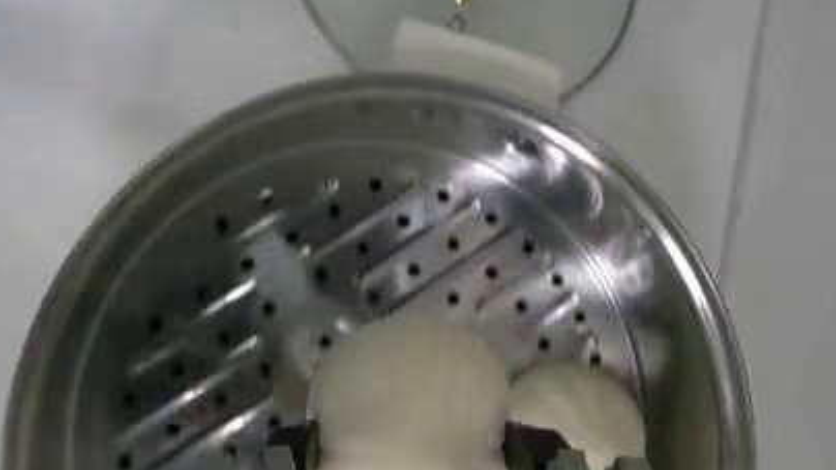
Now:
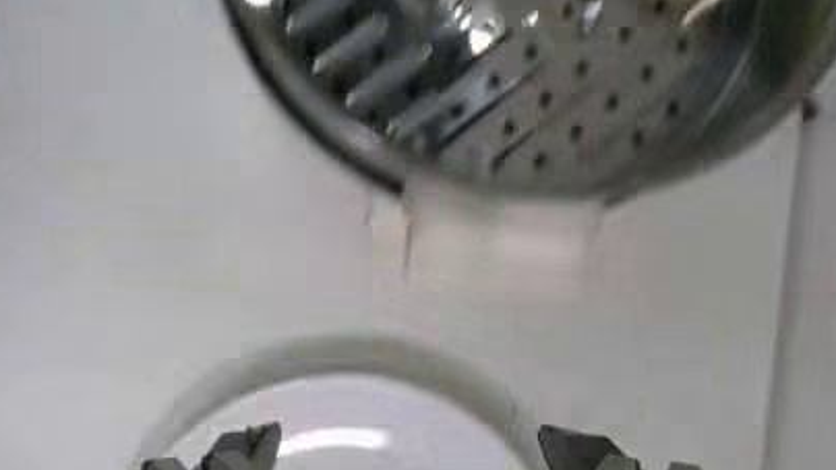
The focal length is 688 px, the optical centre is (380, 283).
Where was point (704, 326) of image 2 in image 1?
out of view
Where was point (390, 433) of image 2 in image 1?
out of view
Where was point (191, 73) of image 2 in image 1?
hidden
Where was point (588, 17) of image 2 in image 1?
out of view
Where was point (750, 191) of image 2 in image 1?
out of view
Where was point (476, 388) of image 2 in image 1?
out of view
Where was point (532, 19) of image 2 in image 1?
out of view
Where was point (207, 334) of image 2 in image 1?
out of view
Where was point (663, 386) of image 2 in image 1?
out of view
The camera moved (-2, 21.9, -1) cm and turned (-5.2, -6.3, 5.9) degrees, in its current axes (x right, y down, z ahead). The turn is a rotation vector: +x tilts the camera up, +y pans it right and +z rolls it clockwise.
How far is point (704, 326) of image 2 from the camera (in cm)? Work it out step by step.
Same point in image 1: out of view, so can't triangulate
Estimated depth ≈ 50.3 cm
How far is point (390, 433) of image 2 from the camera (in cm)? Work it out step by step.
Same point in image 1: out of view, so can't triangulate
Estimated depth ≈ 46.2 cm
